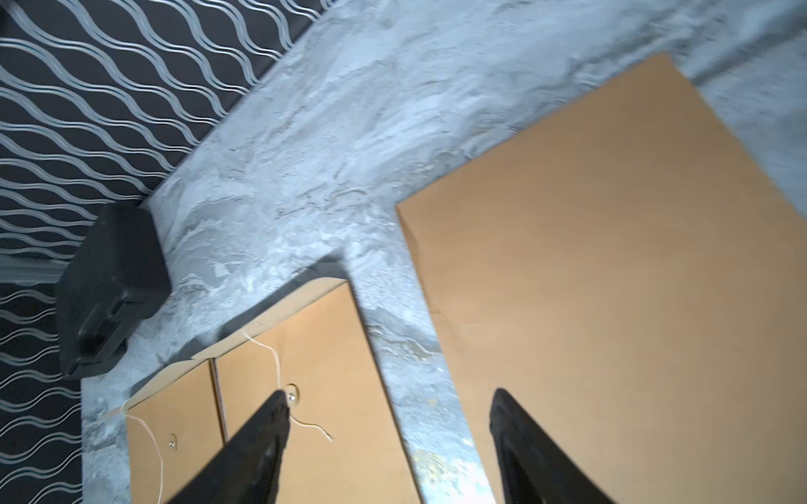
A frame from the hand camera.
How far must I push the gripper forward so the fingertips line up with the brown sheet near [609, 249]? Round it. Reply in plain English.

About 13 cm along the axis.

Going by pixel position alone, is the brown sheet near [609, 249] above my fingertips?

Yes.

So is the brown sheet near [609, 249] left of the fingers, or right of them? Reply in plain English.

Right, that's it.

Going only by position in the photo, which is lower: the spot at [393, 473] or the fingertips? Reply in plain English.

In the photo, the spot at [393, 473] appears lower than the fingertips.

